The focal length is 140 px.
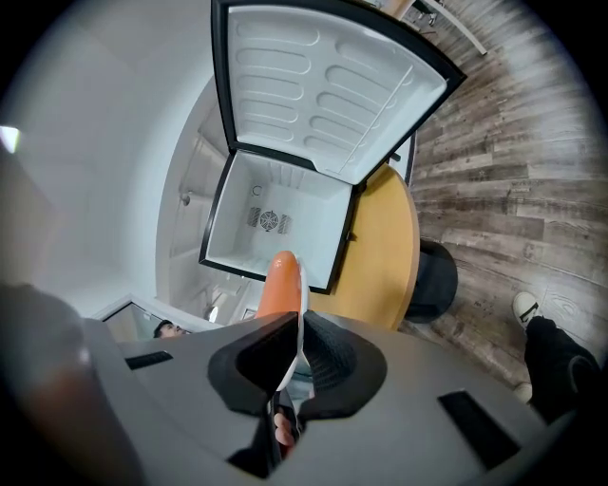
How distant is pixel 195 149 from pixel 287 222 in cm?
308.5

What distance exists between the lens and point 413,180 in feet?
3.514

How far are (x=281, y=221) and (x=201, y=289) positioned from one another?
13.493 feet

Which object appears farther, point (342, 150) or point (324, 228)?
point (324, 228)

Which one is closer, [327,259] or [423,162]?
[327,259]

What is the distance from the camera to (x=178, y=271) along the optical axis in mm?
2731

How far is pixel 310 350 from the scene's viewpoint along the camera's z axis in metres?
0.094

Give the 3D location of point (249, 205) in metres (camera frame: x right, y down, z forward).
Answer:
(-0.254, -0.167, 0.643)

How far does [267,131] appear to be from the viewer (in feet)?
1.093

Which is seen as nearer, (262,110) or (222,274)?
(262,110)

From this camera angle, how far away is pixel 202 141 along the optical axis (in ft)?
7.454

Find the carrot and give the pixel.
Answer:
[278, 283]

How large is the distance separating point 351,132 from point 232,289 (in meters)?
4.196

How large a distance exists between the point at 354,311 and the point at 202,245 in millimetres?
515

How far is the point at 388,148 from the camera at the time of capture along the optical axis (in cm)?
25.6

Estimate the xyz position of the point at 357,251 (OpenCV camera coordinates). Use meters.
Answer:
(0.174, 0.033, 0.442)

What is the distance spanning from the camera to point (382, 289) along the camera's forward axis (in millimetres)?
295

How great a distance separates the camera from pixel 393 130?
22.6 cm
